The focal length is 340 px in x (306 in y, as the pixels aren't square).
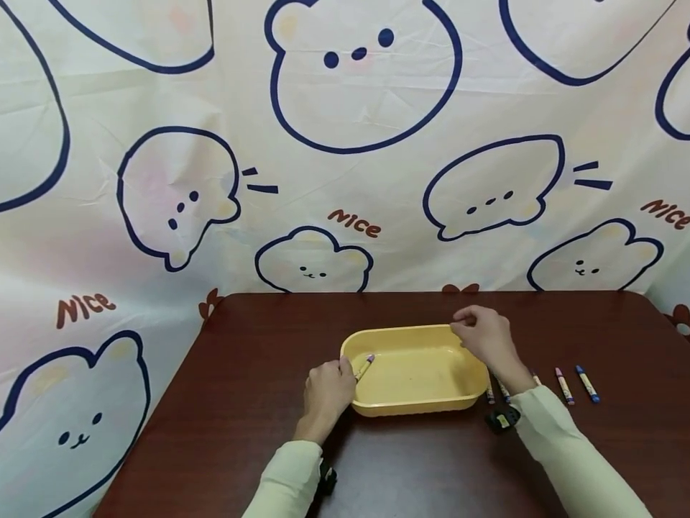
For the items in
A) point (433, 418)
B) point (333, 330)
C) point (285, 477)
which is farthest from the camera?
point (333, 330)

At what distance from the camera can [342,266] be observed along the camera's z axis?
0.754 m

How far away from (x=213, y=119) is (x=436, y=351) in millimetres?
599

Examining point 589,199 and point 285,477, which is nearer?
point 285,477

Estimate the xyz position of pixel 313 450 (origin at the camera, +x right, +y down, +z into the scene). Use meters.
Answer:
(-0.040, 0.269, 0.438)

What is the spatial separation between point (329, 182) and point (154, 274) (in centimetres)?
33.2

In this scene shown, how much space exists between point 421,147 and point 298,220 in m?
0.274

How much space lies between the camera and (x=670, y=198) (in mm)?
590

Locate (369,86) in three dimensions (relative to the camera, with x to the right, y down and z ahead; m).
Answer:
(0.037, -0.282, 0.505)

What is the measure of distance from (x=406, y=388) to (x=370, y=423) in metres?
0.088

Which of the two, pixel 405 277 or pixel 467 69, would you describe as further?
pixel 405 277

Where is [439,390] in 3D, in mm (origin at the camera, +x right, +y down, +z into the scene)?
(168, 258, 594)

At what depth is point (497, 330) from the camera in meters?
0.459

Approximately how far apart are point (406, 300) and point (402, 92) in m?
0.491

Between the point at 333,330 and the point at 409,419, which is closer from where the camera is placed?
the point at 409,419

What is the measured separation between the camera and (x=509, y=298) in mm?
784

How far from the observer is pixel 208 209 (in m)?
0.690

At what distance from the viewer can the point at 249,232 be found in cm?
73.0

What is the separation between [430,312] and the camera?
0.774 metres

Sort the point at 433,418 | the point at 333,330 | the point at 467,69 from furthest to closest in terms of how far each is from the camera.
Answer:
the point at 333,330, the point at 433,418, the point at 467,69

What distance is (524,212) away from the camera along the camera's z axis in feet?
2.180

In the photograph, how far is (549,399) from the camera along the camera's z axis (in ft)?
1.245

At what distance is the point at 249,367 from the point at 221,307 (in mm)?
220
